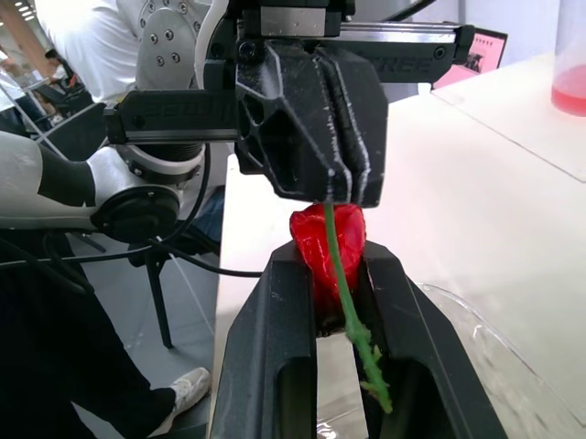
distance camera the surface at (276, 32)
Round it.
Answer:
Roughly 10 centimeters from the viewpoint.
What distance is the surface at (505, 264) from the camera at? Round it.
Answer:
Somewhere near 30 centimeters.
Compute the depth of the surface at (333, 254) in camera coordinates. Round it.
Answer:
7 centimeters, roughly.
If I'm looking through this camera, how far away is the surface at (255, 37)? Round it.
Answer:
The camera is 10 centimeters from the surface at (255, 37).
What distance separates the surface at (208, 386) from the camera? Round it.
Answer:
It's about 112 centimeters away.
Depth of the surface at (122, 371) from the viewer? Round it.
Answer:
88 centimeters, roughly.
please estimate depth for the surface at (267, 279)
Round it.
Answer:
It's 7 centimeters away.
